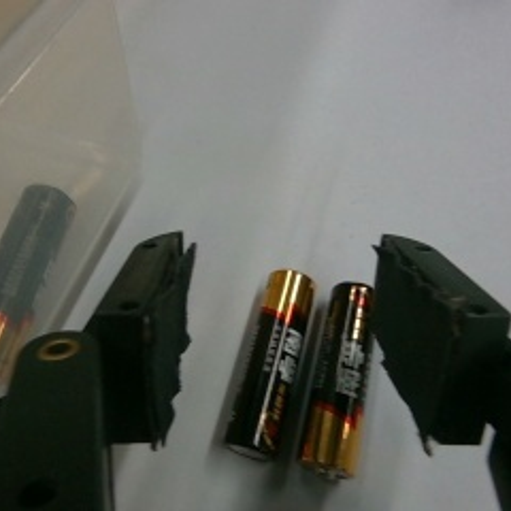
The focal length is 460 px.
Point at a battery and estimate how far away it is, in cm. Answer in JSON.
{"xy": [279, 331], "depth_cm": 12.0}
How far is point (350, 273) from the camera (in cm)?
14.4
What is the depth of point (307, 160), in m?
0.168
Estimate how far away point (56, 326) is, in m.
0.133
